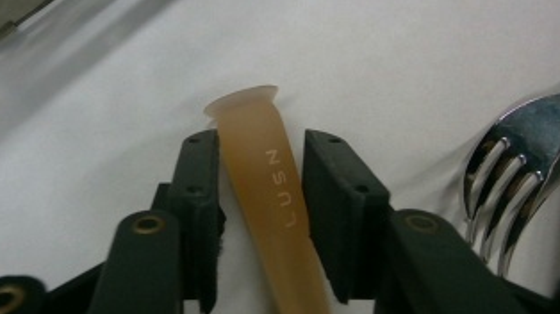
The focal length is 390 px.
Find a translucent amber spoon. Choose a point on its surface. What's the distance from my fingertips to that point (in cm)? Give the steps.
Where the fingertips would meet: at (262, 161), depth ≈ 11.4 cm
Translucent amber spoon: at (271, 197), depth ≈ 9.1 cm
Ahead = object depth - fingertip depth = 9.1 - 11.4 = -2.3 cm
Right of the fingertips ≈ 0.0 cm
Down from the fingertips ≈ 0.7 cm
Total distance = sqrt(ahead^2 + right^2 + down^2) = sqrt((-2.3)^2 + 0.0^2 + 0.7^2) = 2.4 cm
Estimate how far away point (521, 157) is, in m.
0.111
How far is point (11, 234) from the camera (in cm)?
10.8
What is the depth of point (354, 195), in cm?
7.0
